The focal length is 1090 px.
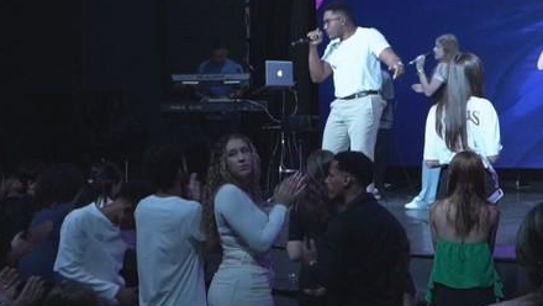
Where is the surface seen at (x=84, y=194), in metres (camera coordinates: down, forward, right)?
(0.18, 4.94, -0.83)

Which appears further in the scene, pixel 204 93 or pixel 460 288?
pixel 204 93

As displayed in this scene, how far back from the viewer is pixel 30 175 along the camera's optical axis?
726cm

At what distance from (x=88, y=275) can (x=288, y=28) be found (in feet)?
26.5

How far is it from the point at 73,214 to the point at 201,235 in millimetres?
507

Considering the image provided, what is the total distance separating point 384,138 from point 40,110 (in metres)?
3.38

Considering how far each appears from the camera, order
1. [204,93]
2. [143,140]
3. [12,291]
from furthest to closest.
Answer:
1. [204,93]
2. [143,140]
3. [12,291]

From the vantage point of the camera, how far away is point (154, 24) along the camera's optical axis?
449 inches

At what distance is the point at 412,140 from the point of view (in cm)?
1138

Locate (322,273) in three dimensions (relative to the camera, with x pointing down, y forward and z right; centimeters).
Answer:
(46, 415, 20)

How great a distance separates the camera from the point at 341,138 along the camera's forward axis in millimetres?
8726

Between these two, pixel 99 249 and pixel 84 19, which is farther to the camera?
pixel 84 19

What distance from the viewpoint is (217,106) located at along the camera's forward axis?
32.2ft

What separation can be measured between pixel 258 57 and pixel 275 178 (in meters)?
1.28

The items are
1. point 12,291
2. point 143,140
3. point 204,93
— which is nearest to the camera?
point 12,291

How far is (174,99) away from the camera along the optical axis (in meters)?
11.1

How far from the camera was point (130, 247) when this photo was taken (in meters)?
4.96

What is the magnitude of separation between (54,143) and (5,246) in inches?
256

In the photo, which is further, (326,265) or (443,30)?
(443,30)

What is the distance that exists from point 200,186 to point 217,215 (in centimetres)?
69

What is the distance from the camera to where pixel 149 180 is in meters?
4.50

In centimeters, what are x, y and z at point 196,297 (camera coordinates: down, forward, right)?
(58, 442, -30)

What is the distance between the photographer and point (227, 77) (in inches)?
384
